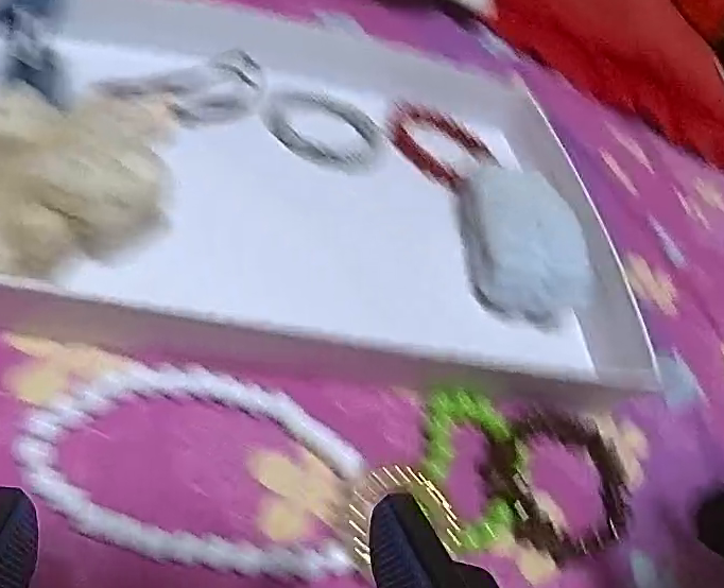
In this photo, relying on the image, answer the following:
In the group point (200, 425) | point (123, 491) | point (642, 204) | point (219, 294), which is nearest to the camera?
point (123, 491)

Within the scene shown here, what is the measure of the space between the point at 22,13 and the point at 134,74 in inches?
3.61

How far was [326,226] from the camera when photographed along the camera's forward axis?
0.282 meters

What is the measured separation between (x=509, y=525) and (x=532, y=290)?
10.1 centimetres

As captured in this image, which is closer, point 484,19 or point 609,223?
point 609,223

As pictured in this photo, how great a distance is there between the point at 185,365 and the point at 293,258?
2.83 inches

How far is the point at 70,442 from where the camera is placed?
0.588 ft

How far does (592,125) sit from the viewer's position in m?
0.481

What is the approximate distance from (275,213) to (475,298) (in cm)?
9.5

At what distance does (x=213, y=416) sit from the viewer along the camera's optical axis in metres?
0.205

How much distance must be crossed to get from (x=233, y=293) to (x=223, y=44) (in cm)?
17.2

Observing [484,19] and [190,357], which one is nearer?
[190,357]

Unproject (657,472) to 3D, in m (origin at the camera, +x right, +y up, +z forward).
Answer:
(0.138, -0.075, 0.269)

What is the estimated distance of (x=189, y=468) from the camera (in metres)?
0.190

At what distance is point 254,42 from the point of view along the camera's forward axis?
341 mm

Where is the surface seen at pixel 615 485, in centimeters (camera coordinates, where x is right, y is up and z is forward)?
(11.0, -7.6, 25.3)

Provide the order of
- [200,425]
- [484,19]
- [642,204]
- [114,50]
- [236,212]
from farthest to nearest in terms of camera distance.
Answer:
[484,19], [642,204], [114,50], [236,212], [200,425]

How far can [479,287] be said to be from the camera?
11.26 inches

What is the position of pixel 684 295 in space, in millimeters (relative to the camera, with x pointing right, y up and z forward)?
(202, 3, 371)

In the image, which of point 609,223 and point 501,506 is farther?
point 609,223

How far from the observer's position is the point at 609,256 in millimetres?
302

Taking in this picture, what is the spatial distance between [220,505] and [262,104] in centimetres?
21.7

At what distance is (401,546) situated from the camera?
102 millimetres
